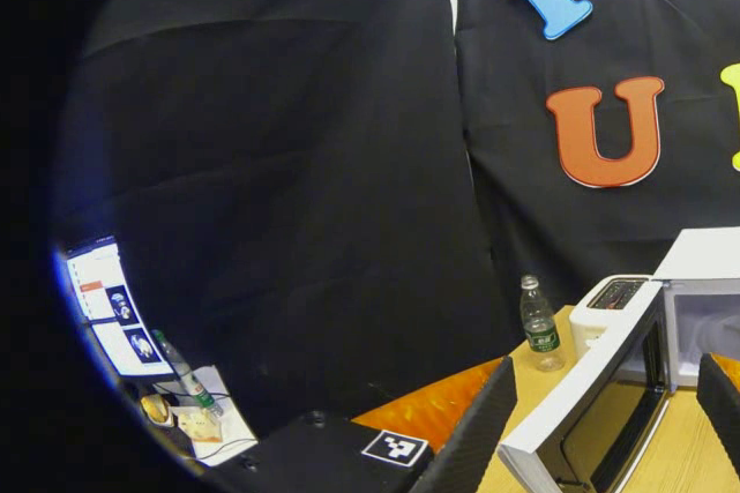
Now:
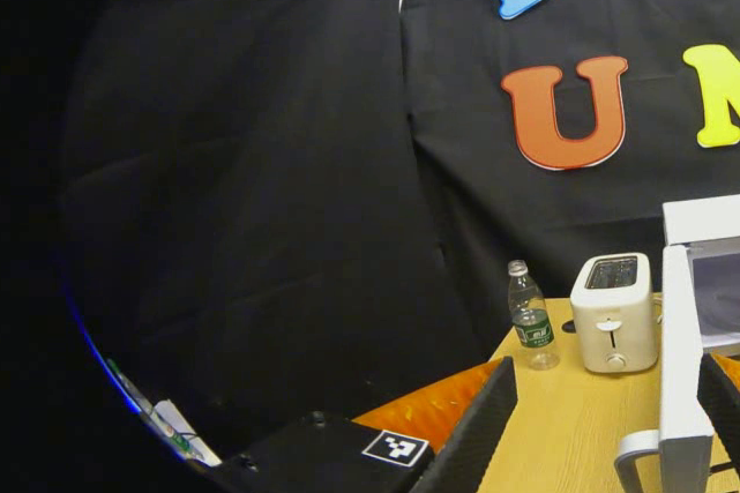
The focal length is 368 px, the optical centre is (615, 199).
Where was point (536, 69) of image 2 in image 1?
[577, 90]
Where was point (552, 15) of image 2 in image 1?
[592, 35]
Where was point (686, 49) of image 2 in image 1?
[724, 67]
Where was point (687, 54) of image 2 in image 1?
[725, 73]
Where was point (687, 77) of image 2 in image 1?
[725, 98]
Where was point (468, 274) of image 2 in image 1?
[513, 276]
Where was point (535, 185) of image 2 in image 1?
[575, 200]
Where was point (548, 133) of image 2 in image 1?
[588, 152]
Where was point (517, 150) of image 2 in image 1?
[560, 167]
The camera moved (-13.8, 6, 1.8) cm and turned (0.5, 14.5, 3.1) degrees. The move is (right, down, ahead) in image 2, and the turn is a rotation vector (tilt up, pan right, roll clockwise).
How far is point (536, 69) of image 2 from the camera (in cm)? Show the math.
In image 1: (577, 90)
Lens distortion: too large to triangulate
Depth by eye: about 81.1 cm
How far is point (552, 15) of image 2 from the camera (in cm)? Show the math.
In image 1: (592, 35)
Lens distortion: too large to triangulate
Depth by eye: about 79.7 cm
